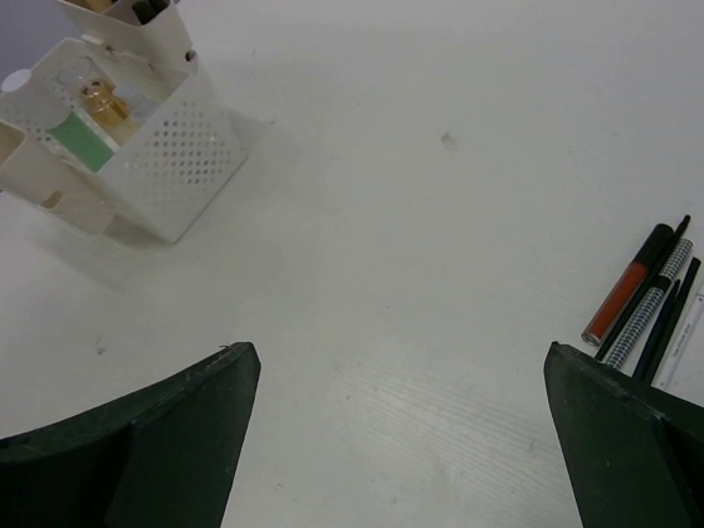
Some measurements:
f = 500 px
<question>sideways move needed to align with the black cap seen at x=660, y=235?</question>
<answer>18 centimeters right</answer>
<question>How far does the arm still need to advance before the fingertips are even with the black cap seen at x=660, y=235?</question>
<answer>approximately 17 centimeters</answer>
